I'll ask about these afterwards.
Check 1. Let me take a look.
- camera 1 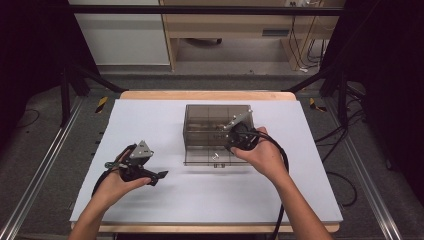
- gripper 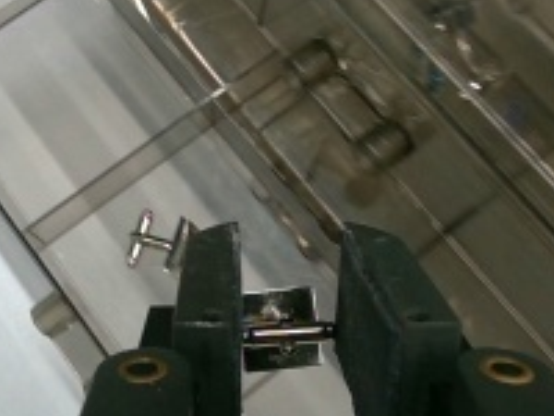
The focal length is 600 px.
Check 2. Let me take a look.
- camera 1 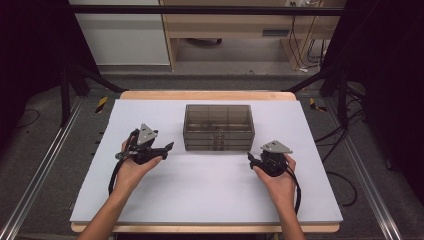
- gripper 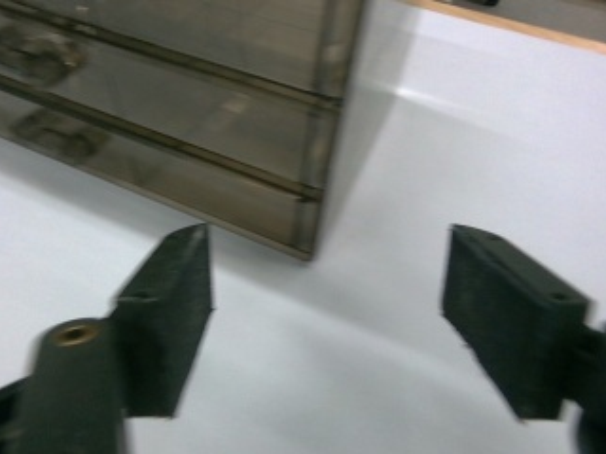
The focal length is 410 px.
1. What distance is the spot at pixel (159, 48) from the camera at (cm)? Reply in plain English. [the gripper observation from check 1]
Looking through the camera, the spot at pixel (159, 48) is about 23.3 centimeters away.
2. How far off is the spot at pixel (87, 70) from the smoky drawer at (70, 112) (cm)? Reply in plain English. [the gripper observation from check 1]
Measured point to point, the smoky drawer at (70, 112) and the spot at pixel (87, 70) are 1.9 centimeters apart.
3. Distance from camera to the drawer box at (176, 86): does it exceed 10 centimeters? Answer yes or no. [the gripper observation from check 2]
Yes
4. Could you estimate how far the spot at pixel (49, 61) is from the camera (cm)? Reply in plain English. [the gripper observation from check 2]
The spot at pixel (49, 61) is at a depth of 14.0 centimeters.
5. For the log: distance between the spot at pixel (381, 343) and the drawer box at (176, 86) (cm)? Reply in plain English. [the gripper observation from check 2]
In the real scene, the spot at pixel (381, 343) and the drawer box at (176, 86) are separated by 10.8 centimeters, point to point.
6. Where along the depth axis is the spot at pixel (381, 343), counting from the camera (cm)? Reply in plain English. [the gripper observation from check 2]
Looking through the camera, the spot at pixel (381, 343) is about 14.3 centimeters away.
